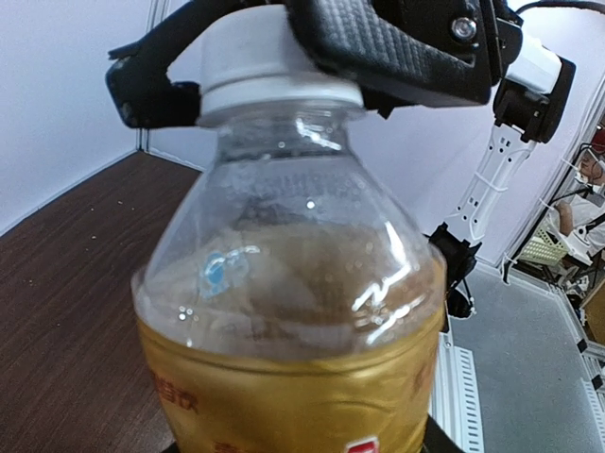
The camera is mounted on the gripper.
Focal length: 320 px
Input: Which is closer: point (124, 329), point (45, 106)?
Output: Weighing point (124, 329) against point (45, 106) for camera distance, the nearer is point (124, 329).
Input: Which is closer: point (107, 192), point (39, 151)?
Output: Weighing point (107, 192) against point (39, 151) for camera distance, the nearer is point (39, 151).
Input: Which is closer: point (494, 404), point (369, 159)?
Output: Weighing point (494, 404) against point (369, 159) for camera distance, the nearer is point (494, 404).
Input: depth of point (190, 171)
(in m)
Output: The picture puts point (190, 171) at a depth of 0.707 m.
